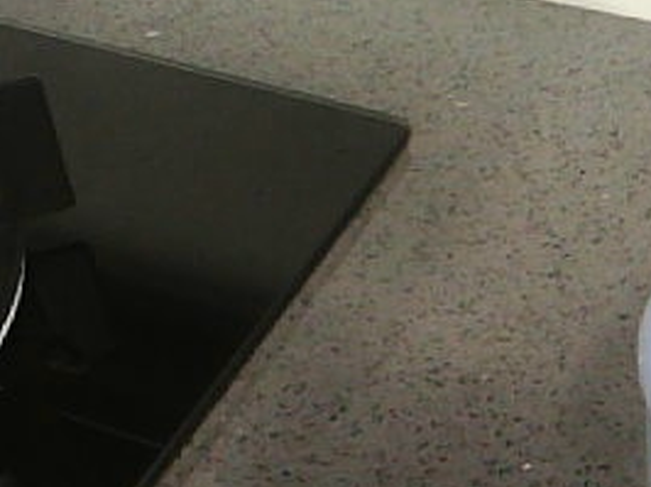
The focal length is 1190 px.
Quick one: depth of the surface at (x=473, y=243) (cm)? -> 38.1 cm
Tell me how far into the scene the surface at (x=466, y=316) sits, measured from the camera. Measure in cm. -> 35.8 cm
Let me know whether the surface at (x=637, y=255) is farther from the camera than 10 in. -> Yep
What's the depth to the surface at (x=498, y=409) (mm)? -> 329 mm
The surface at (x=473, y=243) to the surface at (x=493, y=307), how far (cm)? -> 2.9 cm
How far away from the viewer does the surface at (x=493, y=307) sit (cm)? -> 35.9 cm
